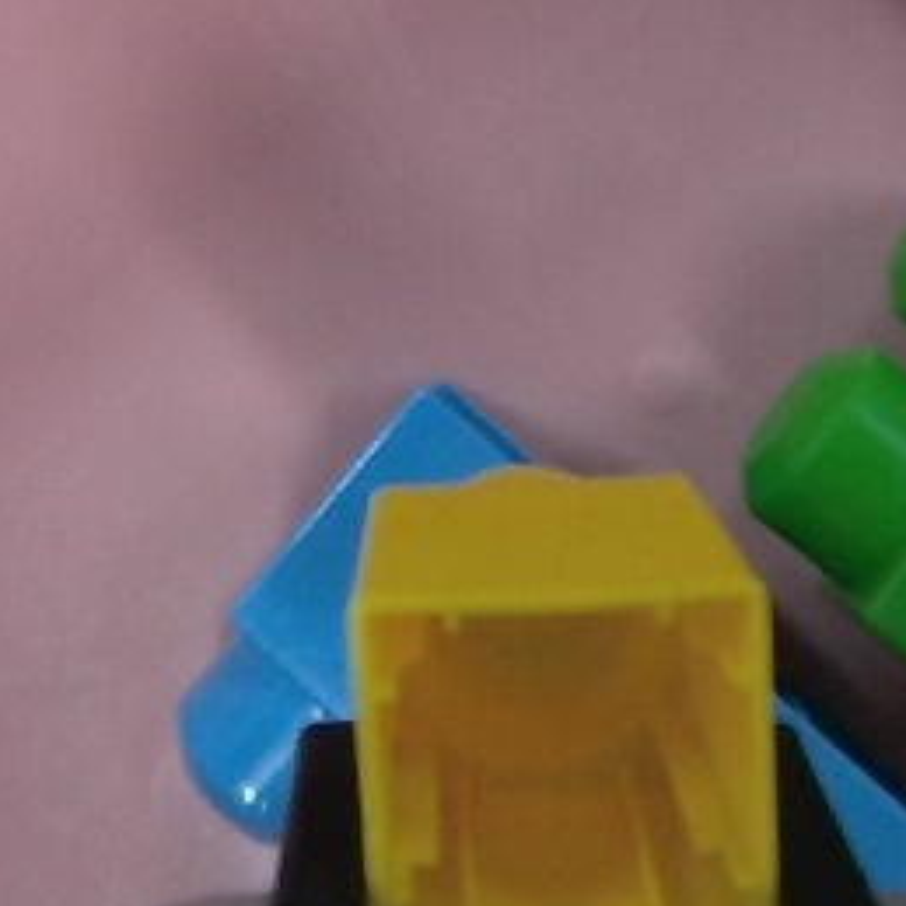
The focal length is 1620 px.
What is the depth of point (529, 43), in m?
0.242
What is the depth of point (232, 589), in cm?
23.8
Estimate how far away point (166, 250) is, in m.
0.243
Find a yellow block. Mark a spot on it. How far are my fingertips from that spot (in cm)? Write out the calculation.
Where the fingertips would meet: pixel (565, 805), depth: about 16.0 cm
Yellow block: pixel (557, 634), depth: about 14.1 cm
Forward = object depth - fingertip depth = 14.1 - 16.0 = -1.9 cm
Right of the fingertips: about -0.2 cm
Down from the fingertips: about -2.2 cm
Distance = sqrt(forward^2 + right^2 + down^2) = sqrt((-1.9)^2 + (-0.2)^2 + (-2.2)^2) = 2.9 cm
